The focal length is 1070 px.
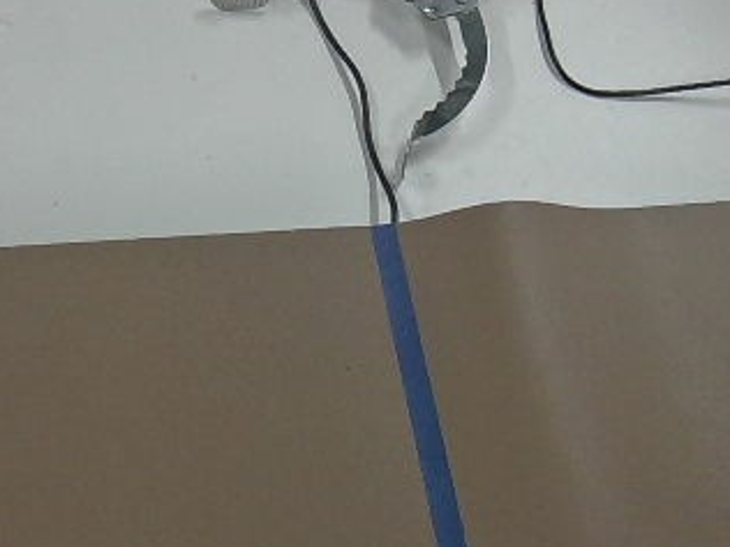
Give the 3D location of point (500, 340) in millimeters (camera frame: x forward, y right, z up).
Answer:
(403, 51, -25)

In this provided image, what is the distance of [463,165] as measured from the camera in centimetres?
57.4

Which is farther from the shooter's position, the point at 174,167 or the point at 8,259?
the point at 174,167

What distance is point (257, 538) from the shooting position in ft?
1.157

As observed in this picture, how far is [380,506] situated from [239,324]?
3.26 inches

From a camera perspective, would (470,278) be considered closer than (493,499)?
No

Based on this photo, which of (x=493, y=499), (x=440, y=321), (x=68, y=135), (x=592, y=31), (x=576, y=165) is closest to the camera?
(x=493, y=499)

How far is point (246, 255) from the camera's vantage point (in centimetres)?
40.2

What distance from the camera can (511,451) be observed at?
1.256 ft

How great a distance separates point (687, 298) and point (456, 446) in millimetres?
120

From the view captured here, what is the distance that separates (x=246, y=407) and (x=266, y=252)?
2.47 inches

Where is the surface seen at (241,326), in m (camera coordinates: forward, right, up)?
(0.388, -0.045, -0.019)

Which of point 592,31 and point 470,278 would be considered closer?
point 470,278

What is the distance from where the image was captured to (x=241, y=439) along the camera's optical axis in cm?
36.8

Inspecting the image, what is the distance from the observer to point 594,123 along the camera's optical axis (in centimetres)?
60.7

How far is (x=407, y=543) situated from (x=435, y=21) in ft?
1.157

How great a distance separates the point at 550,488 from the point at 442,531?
0.044 meters

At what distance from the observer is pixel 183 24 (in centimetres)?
58.5

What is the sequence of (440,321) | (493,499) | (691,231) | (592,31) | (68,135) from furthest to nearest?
(592,31) > (68,135) > (691,231) > (440,321) > (493,499)

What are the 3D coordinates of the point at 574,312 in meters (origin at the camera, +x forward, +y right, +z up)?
(0.414, 0.081, -0.015)

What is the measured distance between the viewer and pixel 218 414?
371mm

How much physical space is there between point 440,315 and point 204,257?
0.090 m

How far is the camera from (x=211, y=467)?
0.362 metres
